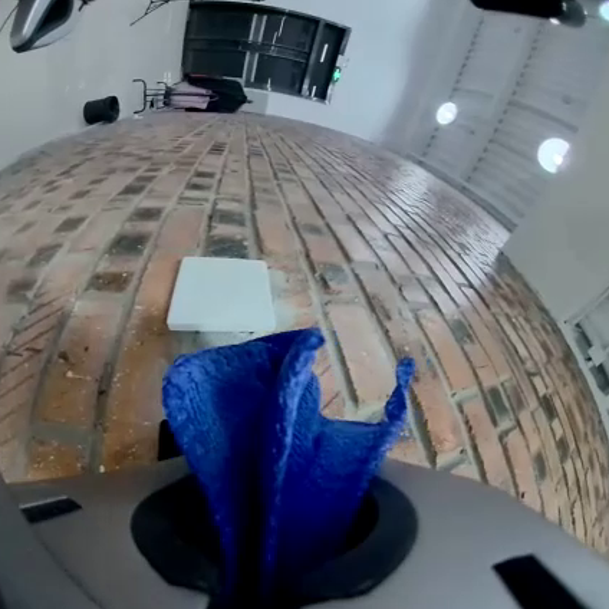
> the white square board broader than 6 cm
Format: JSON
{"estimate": true}
